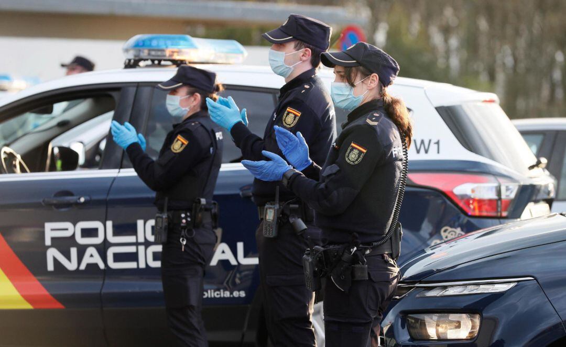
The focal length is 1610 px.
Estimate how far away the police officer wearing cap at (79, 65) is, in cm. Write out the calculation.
Opposite edges: (62, 67), (93, 62)
Physical span ≈ 29.5 cm
Apparent span = √((93 − 62)² + (67 − 62)²) = 31 px
Distance = focal length × physical span / apparent span = 1610 × 29.5 / 31 = 1532.1 cm
